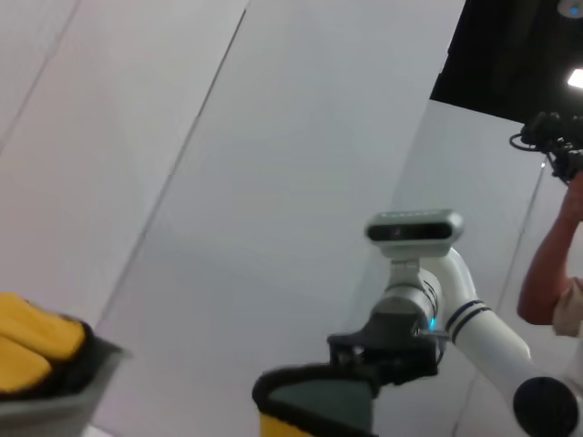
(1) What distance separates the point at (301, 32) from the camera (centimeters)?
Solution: 108.5 cm.
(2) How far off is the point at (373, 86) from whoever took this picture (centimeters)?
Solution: 105.9 cm.
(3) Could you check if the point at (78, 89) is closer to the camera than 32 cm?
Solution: No.
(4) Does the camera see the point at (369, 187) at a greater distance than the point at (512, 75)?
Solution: No.
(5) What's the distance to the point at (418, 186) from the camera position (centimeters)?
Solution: 167.6 cm.
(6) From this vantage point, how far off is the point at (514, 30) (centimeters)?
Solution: 367.4 cm.
